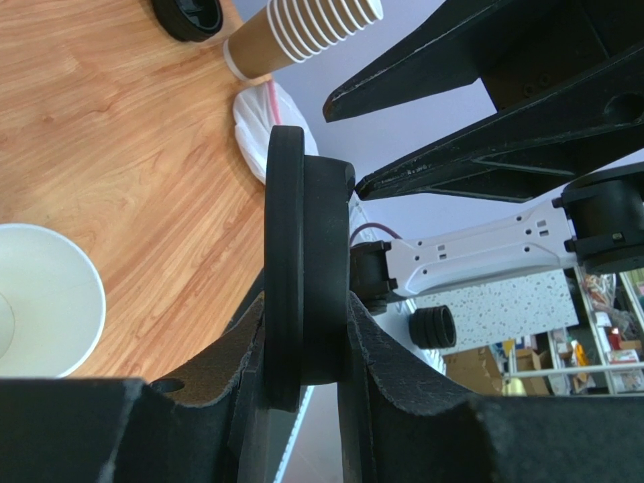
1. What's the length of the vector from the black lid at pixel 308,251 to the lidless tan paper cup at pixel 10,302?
Approx. 0.281 meters
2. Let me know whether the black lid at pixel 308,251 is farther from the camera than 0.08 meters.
Yes
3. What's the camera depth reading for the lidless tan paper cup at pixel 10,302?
Approx. 0.290 meters
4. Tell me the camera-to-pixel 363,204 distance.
Approx. 0.887 meters
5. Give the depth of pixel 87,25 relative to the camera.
Approx. 0.416 meters
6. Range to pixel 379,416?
Approx. 0.067 meters
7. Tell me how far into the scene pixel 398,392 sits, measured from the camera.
Approx. 0.067 meters
